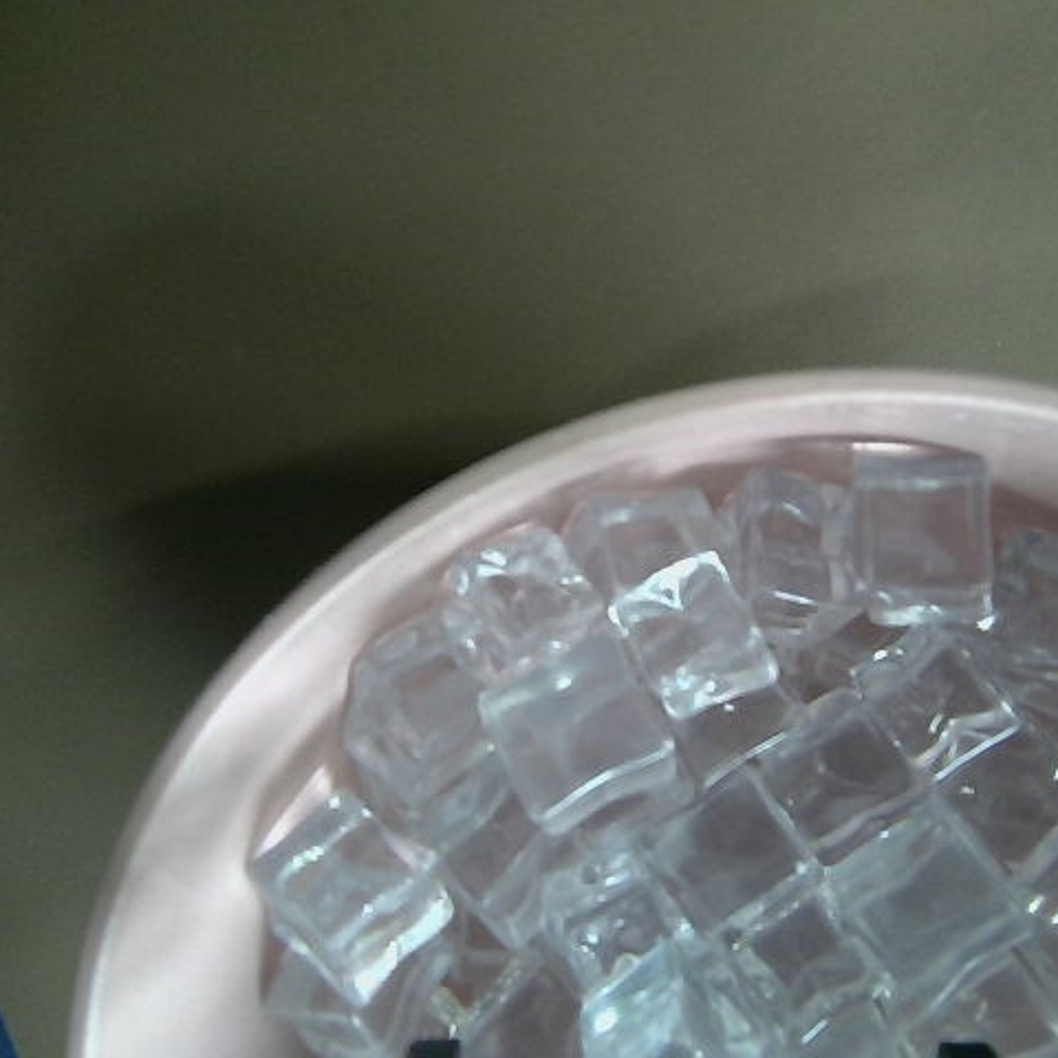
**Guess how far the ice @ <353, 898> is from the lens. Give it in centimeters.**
17.2 cm

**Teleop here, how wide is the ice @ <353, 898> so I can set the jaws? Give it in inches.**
1.2 in

